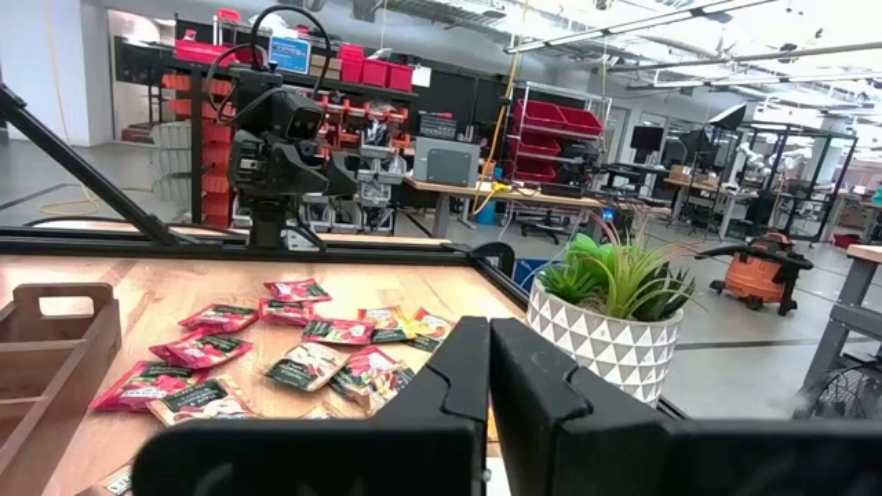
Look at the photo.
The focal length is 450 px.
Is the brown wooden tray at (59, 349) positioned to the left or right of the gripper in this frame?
left
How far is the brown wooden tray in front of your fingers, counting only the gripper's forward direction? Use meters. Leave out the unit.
0.185
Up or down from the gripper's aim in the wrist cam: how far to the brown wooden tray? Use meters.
0.129 down
